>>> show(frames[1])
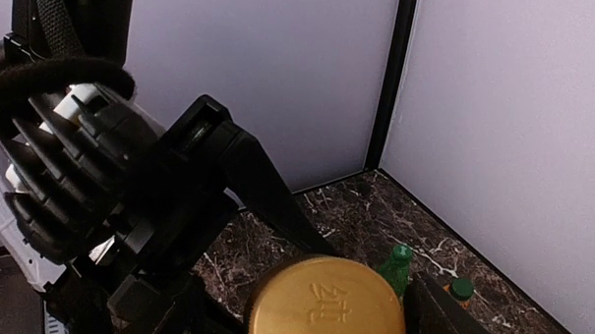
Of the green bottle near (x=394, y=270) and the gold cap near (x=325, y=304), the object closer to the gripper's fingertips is the gold cap.
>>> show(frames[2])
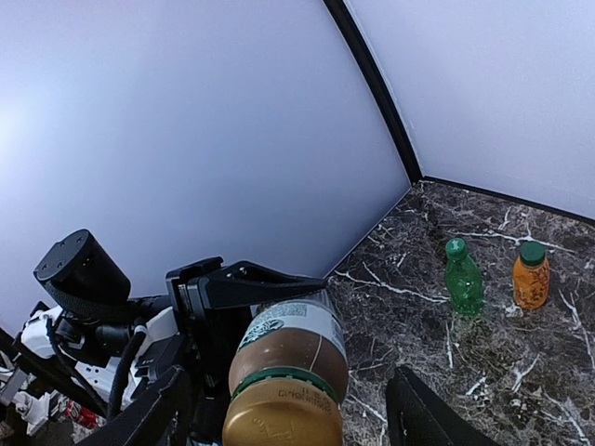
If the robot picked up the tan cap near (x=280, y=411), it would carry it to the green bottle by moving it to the right in the frame.
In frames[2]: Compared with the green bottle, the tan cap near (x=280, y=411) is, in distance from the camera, closer.
